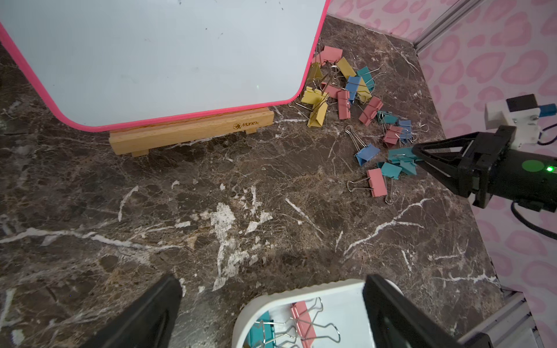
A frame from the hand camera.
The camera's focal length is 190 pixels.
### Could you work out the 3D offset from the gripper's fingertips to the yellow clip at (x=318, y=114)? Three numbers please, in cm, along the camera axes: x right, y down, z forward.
[8.3, -15.1, 25.8]

